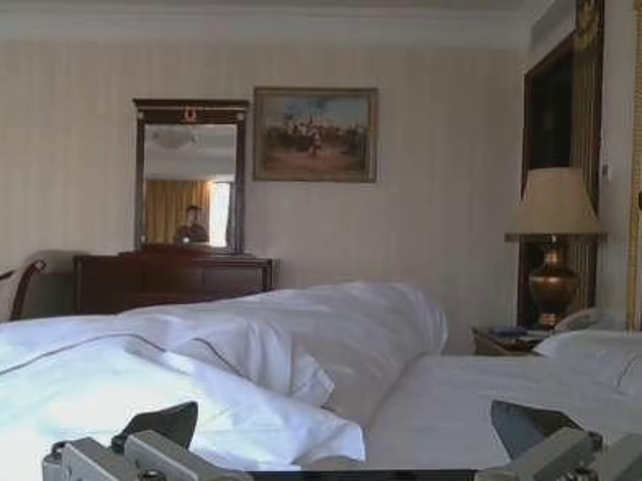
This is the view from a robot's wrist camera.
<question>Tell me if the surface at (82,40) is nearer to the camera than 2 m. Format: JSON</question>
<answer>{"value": false}</answer>
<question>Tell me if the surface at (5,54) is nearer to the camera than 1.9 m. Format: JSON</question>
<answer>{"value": false}</answer>
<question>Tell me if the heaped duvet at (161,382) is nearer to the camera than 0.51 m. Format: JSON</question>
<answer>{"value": false}</answer>
